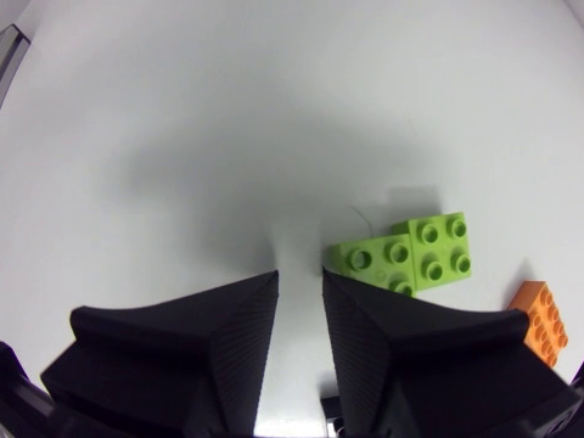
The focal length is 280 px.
Find the depth of the surface at (503,301). [cm] -> ~12.5 centimetres.
What's the camera's distance to the surface at (313,102) in cm? -> ~13.4 centimetres.
How far is the surface at (127,248) from me, looking through this camera in cm? -> ~12.1 centimetres.
